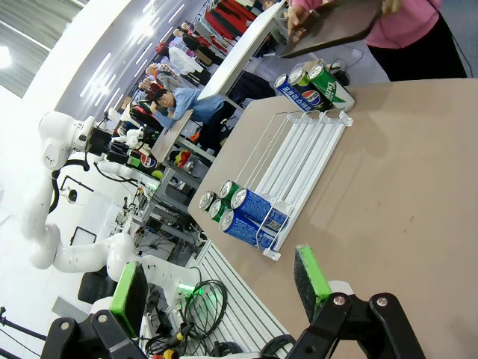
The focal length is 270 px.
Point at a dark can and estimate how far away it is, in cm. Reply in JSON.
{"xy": [299, 81], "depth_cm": 64.6}
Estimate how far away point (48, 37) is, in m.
3.183
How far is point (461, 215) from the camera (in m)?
0.303
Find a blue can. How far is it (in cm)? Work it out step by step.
Pixel: (237, 226)
Endpoints: (221, 217), (271, 244)
Apparent size = √((271 - 221)² + (244 - 217)²) = 57 px
Physical size ≈ 13.0 cm
Depth = focal length × physical size / apparent size = 270 × 13.0 / 57 = 61.6 cm
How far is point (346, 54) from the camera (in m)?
2.445
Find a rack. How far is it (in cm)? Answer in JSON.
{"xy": [291, 176], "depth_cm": 69.8}
